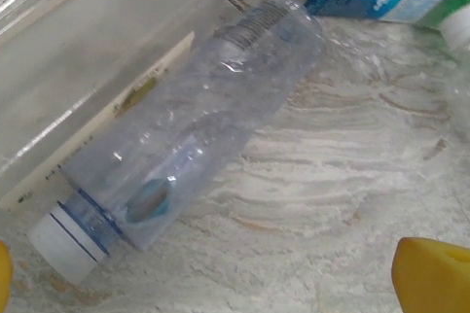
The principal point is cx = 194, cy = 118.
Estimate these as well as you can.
Q1. Report the 3D vector pointing from the gripper's fingertips to the blue-labelled bottle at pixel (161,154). Axes: x right, y down, z forward. Units: cm.
A1. [-1.6, -1.9, 7.9]

